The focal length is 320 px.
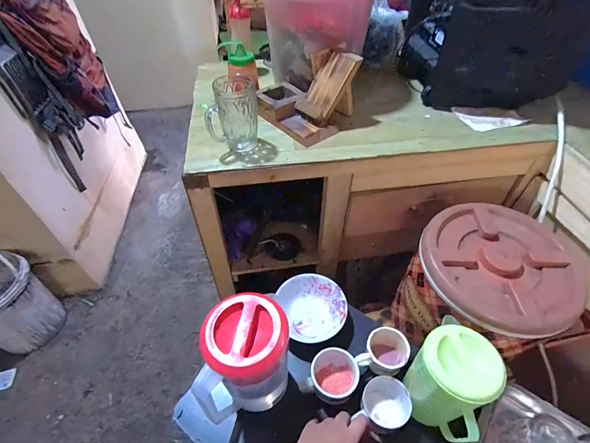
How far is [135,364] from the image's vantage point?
54.41 inches

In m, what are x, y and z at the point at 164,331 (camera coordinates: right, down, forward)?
(-0.596, 0.499, 1.461)

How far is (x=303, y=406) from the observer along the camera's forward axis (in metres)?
0.628

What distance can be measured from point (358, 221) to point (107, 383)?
1.279 m

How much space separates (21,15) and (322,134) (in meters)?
1.279

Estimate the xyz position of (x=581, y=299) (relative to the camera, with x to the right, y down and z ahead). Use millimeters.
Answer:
(471, 129, 528)

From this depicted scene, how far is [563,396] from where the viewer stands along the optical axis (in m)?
0.716

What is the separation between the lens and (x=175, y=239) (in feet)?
6.041

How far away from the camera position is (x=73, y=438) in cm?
121.1

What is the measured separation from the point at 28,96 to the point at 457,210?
1.510 m

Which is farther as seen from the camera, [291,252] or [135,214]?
[135,214]

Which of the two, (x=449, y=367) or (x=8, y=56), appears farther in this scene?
(x=8, y=56)

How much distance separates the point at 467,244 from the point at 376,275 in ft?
1.395

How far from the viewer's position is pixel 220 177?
63.3 cm

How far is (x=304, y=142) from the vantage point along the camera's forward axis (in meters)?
0.665

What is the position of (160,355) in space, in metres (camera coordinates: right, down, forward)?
(-0.584, 0.582, 1.393)

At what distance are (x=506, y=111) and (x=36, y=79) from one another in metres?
1.581

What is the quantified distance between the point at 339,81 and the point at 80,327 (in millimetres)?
1617

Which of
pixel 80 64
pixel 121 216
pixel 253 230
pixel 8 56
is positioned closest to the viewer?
pixel 253 230

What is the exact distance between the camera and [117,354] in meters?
1.419

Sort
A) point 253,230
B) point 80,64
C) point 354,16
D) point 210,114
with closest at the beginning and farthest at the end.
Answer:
point 210,114 < point 354,16 < point 253,230 < point 80,64

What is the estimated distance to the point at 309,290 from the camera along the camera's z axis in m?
0.742

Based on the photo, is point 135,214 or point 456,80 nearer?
point 456,80
